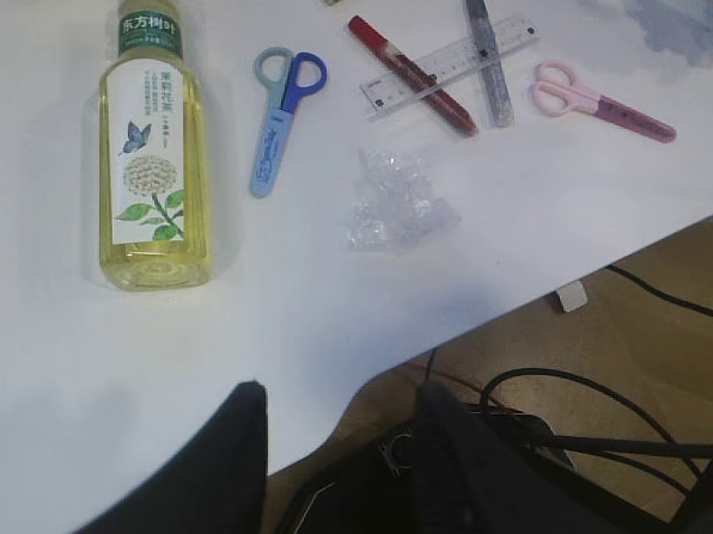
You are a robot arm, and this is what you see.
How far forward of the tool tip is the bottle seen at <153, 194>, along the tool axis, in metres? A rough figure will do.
0.22 m
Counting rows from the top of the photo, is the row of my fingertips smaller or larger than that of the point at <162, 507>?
smaller
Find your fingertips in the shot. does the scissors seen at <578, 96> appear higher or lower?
higher
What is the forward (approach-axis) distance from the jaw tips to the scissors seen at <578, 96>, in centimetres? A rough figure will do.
39 cm
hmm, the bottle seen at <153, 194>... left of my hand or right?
left
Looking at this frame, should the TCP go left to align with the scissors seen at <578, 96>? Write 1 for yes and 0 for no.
0
